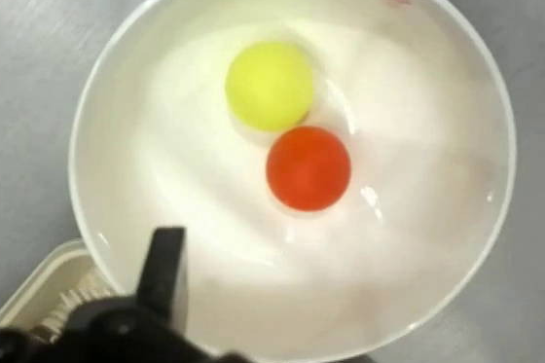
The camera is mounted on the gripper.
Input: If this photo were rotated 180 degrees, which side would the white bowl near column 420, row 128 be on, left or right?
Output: left
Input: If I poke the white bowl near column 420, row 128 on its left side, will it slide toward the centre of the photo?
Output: no
